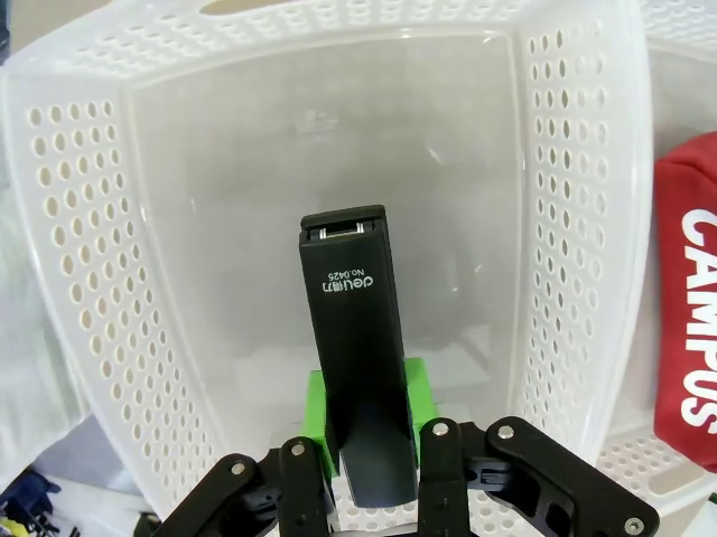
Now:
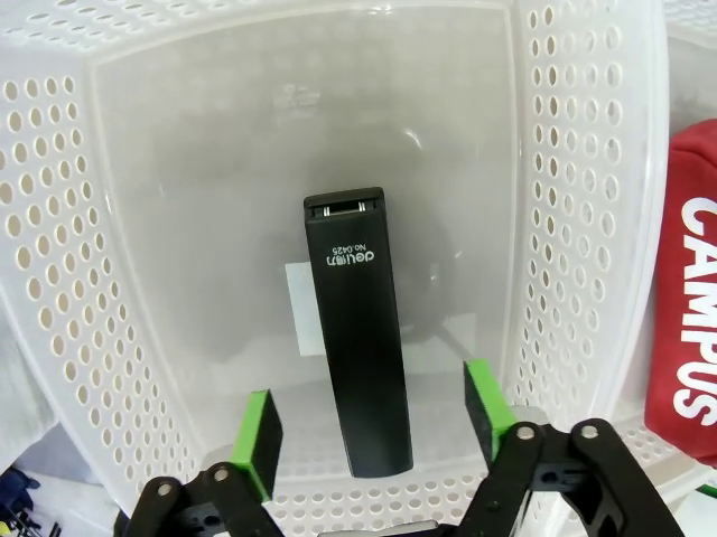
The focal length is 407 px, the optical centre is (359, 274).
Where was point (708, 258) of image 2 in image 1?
[709, 268]
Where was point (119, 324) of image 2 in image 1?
[152, 328]
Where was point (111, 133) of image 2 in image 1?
[147, 153]
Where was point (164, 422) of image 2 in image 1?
[191, 421]
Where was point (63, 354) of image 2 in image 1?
[100, 353]
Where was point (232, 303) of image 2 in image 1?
[258, 310]
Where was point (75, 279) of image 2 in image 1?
[113, 285]
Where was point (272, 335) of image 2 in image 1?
[294, 340]
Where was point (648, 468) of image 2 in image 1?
[656, 475]
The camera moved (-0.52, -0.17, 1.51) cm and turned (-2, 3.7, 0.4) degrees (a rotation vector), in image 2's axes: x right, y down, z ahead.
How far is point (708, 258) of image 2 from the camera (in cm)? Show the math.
Same point in image 1: (709, 268)
Lens distortion: too large to triangulate
Estimated depth ≈ 14.9 cm
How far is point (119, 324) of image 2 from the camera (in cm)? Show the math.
Same point in image 1: (152, 328)
Lens distortion: too large to triangulate
Estimated depth ≈ 16.5 cm
